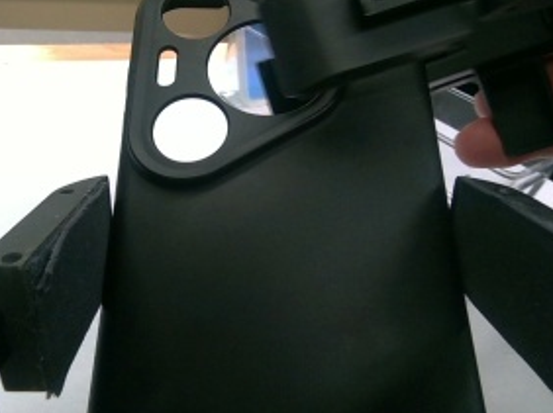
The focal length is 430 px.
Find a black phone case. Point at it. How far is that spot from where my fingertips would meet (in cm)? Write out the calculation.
Where the fingertips would meet: pixel (273, 203), depth ≈ 11.2 cm
Black phone case: pixel (283, 321), depth ≈ 8.4 cm
Ahead = object depth - fingertip depth = 8.4 - 11.2 = -2.8 cm
Right of the fingertips ≈ 0.0 cm
Down from the fingertips ≈ 2.3 cm
Straight-line distance = √(ahead² + right² + down²) = √((-2.8)² + 0.0² + 2.3²) = 3.6 cm
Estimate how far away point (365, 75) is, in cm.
9.3
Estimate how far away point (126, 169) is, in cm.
9.5
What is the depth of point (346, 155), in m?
0.09
